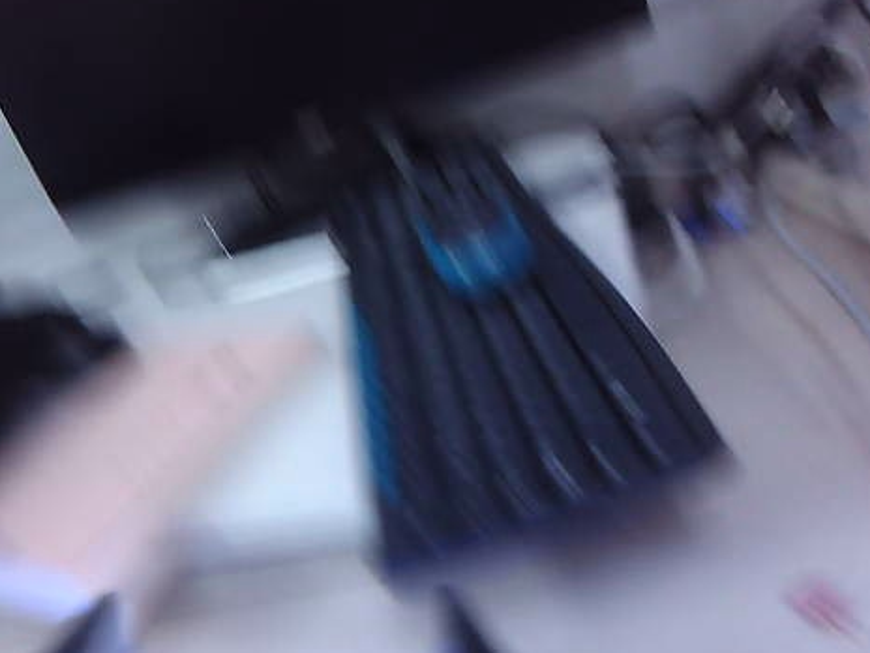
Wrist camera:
left or right for the book located at column 135, row 445

left

tcp to the book located at column 135, row 445 along the approach axis, how far
(Unit: centimetres) Leave out the unit.

31.3

